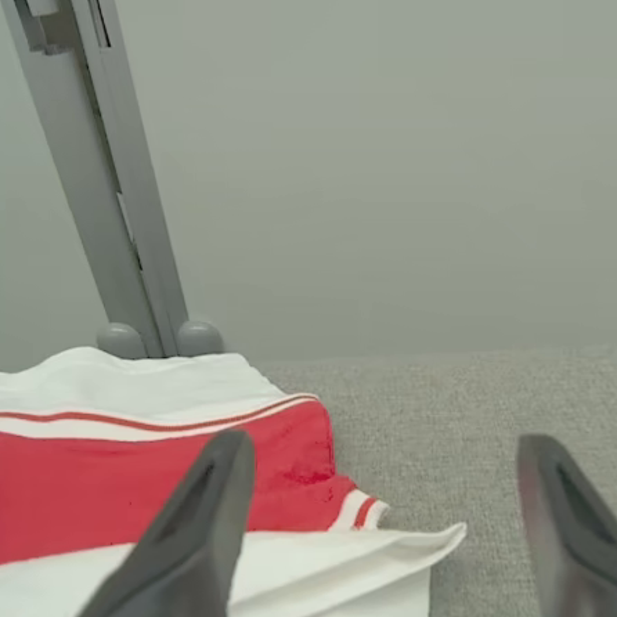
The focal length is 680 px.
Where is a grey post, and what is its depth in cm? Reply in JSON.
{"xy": [83, 122], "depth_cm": 52.3}
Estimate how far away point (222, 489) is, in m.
0.10
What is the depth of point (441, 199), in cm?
54.8
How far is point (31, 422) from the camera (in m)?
0.27
